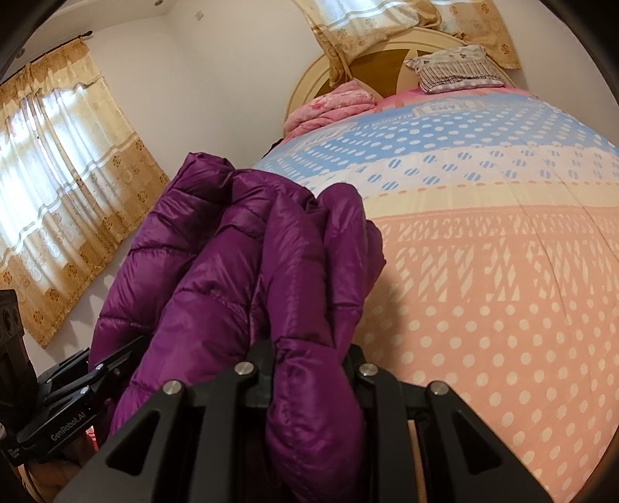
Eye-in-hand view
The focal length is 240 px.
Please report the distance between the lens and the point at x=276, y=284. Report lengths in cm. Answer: 9.9
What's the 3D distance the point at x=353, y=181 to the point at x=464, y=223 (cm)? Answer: 25.9
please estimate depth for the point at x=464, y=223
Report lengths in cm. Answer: 22.7
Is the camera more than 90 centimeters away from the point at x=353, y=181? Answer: No
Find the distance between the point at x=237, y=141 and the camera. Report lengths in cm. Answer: 205.5
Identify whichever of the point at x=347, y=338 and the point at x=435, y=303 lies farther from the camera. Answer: point at x=435, y=303
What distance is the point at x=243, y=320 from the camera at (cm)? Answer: 11.3
